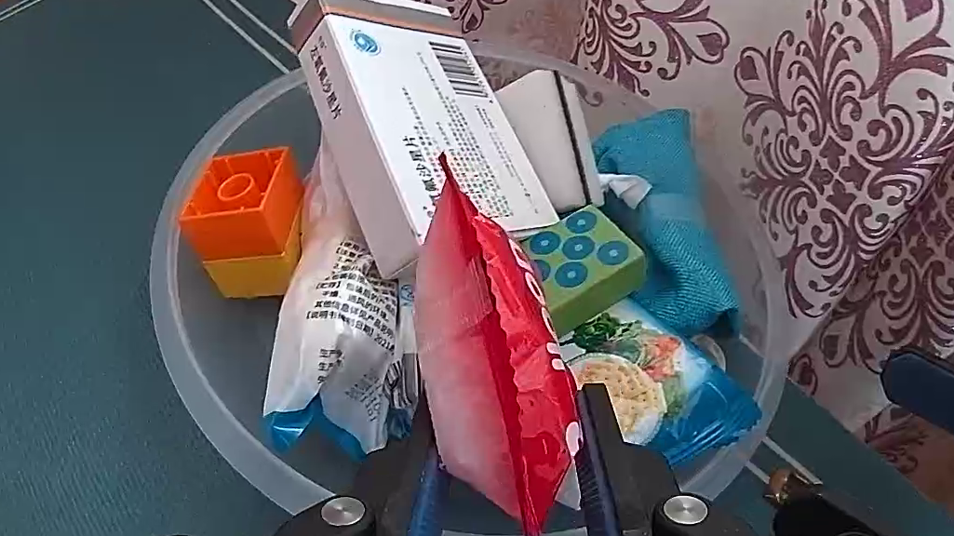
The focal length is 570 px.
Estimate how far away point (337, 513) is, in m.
0.077
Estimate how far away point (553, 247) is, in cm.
17.3
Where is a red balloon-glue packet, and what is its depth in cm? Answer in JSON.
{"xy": [497, 381], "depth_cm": 9.0}
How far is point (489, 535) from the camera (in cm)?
12.6
